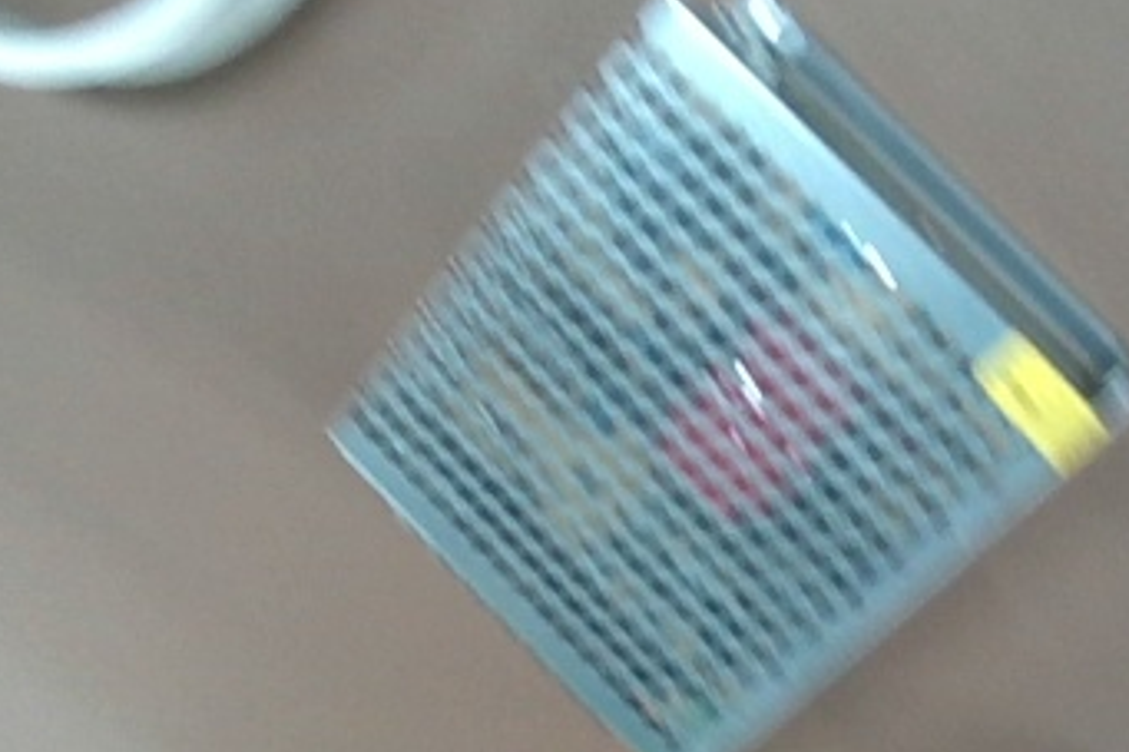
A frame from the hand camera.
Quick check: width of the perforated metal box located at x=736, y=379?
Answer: Around 4.7 inches, I'd say.
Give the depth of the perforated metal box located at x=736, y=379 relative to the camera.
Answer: It's 8.8 inches away.
